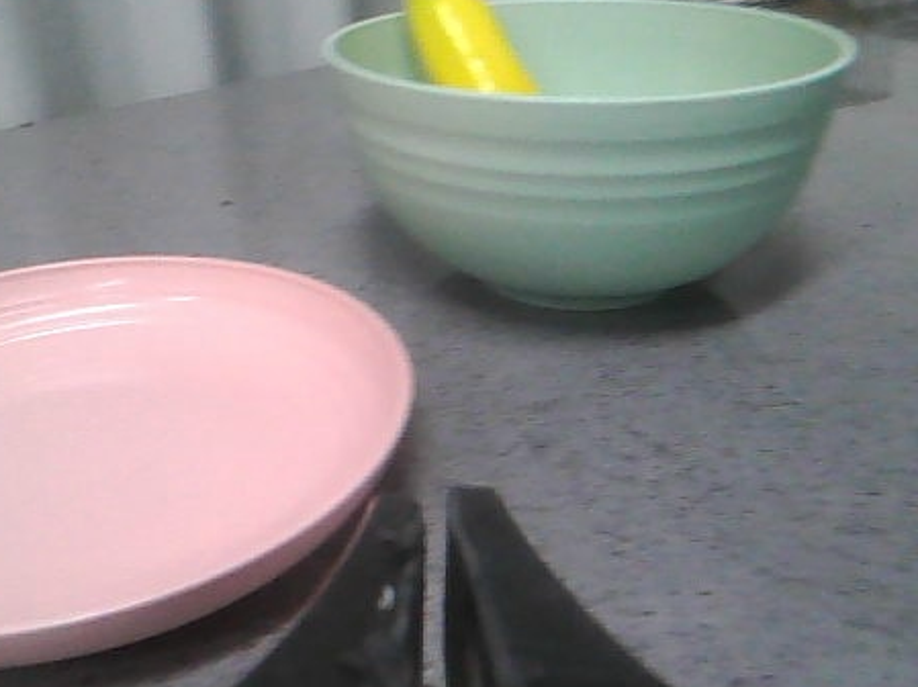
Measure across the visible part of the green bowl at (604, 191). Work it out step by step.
Real size ≈ 15.8 cm
Opposite edges: (360, 153), (814, 153)
Size in pixels = 814 − 360 = 454 px
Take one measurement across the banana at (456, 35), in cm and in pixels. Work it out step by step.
Real size ≈ 3.8 cm
Opposite edges: (419, 58), (493, 14)
Size in pixels = √((493 − 419)² + (58 − 14)²) = 86 px
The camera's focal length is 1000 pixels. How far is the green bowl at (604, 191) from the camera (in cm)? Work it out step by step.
Distance = focal length × real size / size in pixels = 1000 × 15.8 / 454 = 34.8 cm
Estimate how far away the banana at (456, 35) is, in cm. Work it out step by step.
Distance = focal length × real size / size in pixels = 1000 × 3.8 / 86 = 44.2 cm
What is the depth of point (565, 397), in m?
0.341
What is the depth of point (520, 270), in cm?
35.6
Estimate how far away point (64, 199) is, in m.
0.527
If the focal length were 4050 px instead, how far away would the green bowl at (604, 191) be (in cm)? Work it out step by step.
Distance = focal length × real size / size in pixels = 4050 × 15.8 / 454 = 140.9 cm
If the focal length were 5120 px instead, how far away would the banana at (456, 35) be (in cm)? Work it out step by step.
Distance = focal length × real size / size in pixels = 5120 × 3.8 / 86 = 226.2 cm
